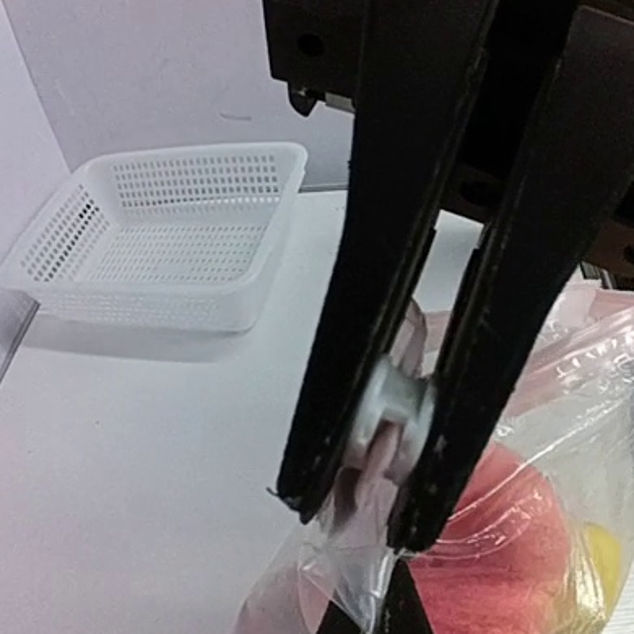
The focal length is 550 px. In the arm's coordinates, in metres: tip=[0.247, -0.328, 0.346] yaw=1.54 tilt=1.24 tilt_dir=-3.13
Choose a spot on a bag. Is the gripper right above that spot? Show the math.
Bag: at (522, 577)
Where the gripper would land: (373, 587)
Gap right in the picture ≈ 0.032 m
Gap up in the picture ≈ 0.007 m
Picture right, in the arm's axes = (cos(yaw), sin(yaw)) = (cos(1.54), sin(1.54)) = (0.031, 1.000)
Picture up, in the arm's axes = (-sin(yaw), cos(yaw)) = (-1.000, 0.031)
Move = gap right × picture right + gap up × picture up = 0.032 × (0.031, 1.000) + 0.007 × (-1.000, 0.031) = (-0.006, 0.032) m
New position = tip + move = (0.247, -0.328) + (-0.006, 0.032) = (0.241, -0.296) m
Distance to move = √((-0.006)² + 0.032²) = 0.033 m
Lined up (within 0.02 m)? 0.033 ≥ 0.02, so no
